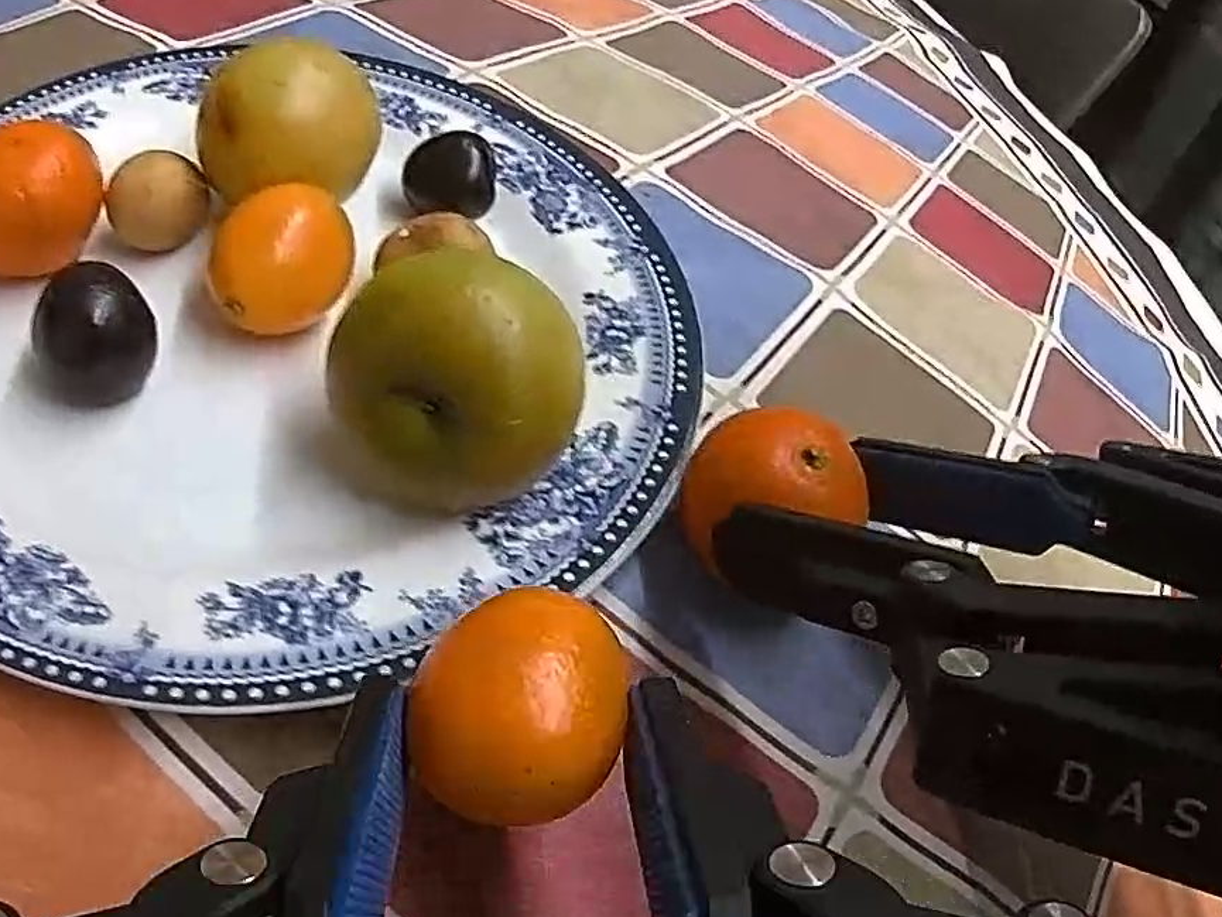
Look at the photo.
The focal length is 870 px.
[request] Where would the blue-and-white plate at (175, 546) land, top or bottom, once the image is given a quarter-turn clockwise?
[reply] Top.
[request] With a barrier placed midway between the small orange at (521, 693) and the large orange at (764, 457), which side of it in the image, right or left, would the arm reach to grab the large orange at (764, 457)?
[reply] Right.
[request] In a per-half count of items, which half's total, right or left, does the blue-and-white plate at (175, 546) not add to?
[reply] Right.
